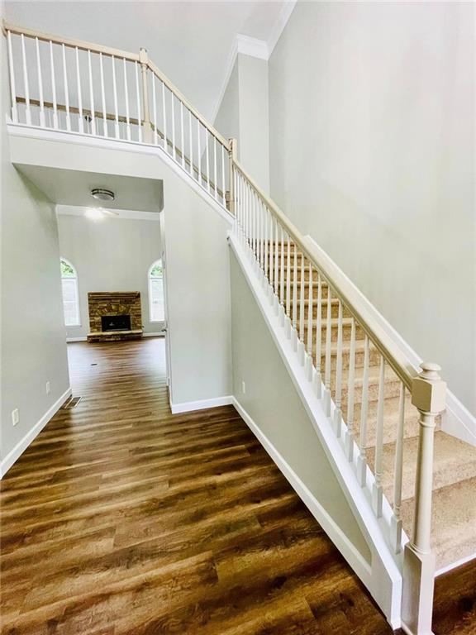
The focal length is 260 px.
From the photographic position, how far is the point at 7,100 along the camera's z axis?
235cm

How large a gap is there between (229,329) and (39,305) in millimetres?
2154

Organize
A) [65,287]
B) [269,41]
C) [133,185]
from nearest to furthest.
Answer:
[133,185] → [269,41] → [65,287]

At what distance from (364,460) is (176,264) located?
8.12ft

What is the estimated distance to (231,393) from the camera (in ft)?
10.8

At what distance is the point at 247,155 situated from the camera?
4.18 metres

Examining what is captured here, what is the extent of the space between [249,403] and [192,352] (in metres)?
0.89

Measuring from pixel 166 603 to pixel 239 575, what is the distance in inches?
14.1

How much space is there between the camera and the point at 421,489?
1030mm

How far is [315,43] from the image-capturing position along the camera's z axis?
3051 mm

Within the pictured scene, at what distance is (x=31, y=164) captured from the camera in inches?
95.0

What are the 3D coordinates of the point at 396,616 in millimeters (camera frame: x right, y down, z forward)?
(686, 1294, 1112)

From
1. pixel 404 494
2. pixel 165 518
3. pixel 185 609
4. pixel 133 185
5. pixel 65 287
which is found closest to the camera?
pixel 185 609

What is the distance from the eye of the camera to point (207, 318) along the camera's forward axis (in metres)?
3.10

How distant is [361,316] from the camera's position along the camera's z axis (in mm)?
1228

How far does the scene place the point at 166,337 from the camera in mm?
3383

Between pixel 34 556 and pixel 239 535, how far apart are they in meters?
1.15

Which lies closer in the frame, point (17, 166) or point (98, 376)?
point (17, 166)

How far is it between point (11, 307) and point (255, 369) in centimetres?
232

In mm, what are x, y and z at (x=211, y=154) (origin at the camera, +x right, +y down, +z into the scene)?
(-580, -3526, 5547)

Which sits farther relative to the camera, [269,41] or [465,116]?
[269,41]

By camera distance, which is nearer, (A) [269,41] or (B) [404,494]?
(B) [404,494]

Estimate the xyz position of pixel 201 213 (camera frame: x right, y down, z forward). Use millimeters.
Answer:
(-422, -1191, 2949)
